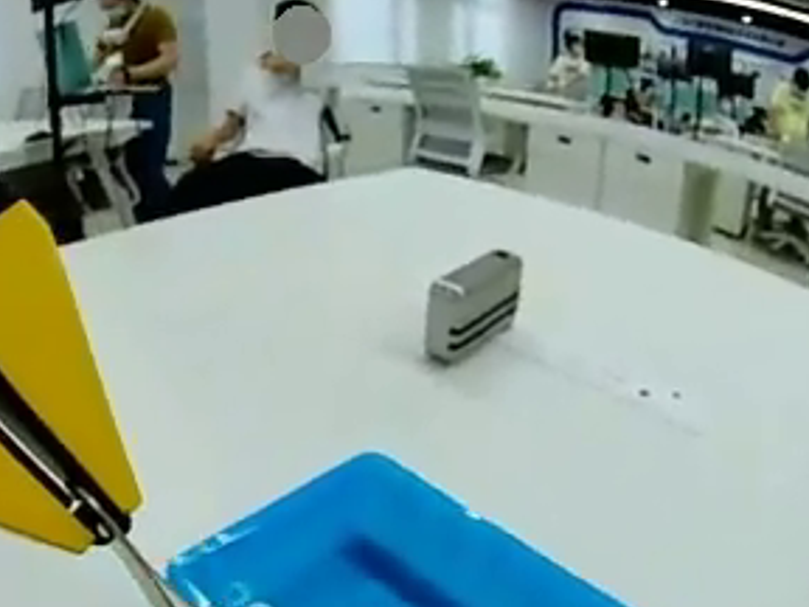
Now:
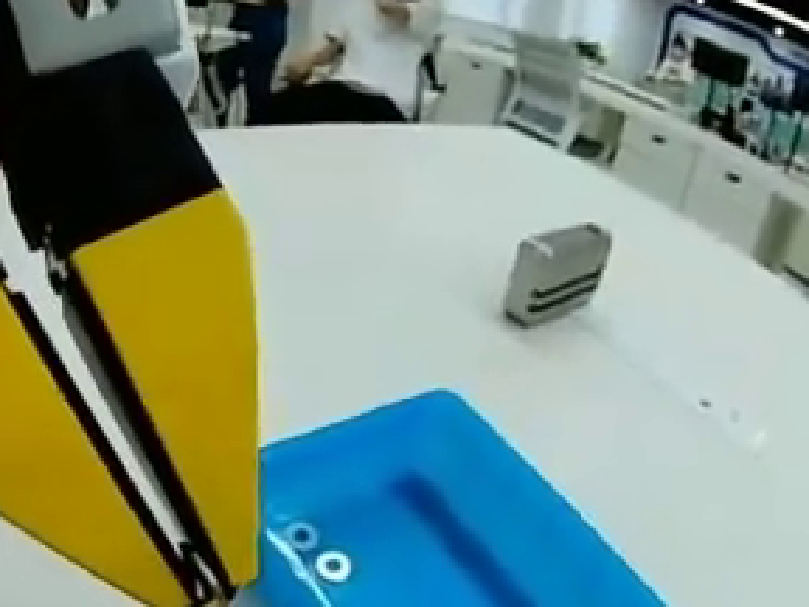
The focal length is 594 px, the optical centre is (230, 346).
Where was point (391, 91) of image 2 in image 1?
[296, 151]
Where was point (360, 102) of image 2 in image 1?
[264, 170]
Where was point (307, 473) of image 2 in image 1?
[255, 555]
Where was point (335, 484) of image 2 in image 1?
[284, 561]
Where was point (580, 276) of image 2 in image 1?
[496, 304]
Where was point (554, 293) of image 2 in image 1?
[472, 327]
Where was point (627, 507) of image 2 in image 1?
[580, 516]
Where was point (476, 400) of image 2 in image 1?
[404, 456]
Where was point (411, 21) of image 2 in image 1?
[302, 76]
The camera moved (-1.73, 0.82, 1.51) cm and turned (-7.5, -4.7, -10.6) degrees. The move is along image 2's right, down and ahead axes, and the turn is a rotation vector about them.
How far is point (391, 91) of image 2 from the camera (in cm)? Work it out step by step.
Same point in image 1: (296, 151)
Lens distortion: too large to triangulate
Estimated depth ≈ 214.3 cm
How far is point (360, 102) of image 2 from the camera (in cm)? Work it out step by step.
Same point in image 1: (264, 170)
Lens distortion: too large to triangulate
Estimated depth ≈ 202.3 cm
